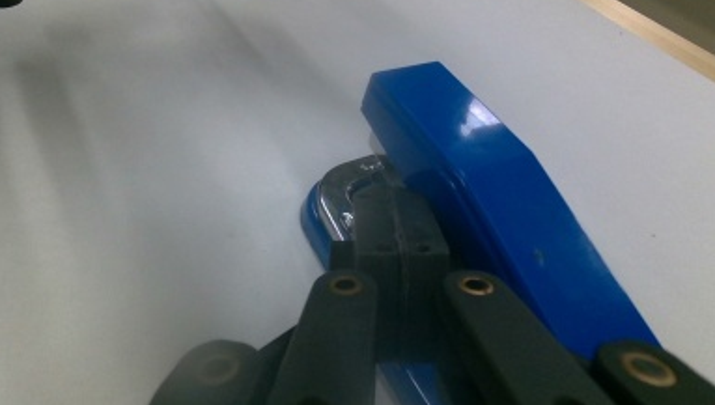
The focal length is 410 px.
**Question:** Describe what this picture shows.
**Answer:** A dark gripper reaches over a blue stapler that sits on a pale surface.

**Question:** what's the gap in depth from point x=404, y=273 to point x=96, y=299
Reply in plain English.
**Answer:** About 4.2 centimeters further away.

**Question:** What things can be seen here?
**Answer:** A blue stapler, dark gripper fingers and a pale tabletop with a wooden strip near the corner are in view.

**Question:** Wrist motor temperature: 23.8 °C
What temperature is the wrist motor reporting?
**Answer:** The wrist motor is reporting 23.8 °C.

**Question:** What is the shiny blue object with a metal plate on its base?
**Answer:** A stapler.

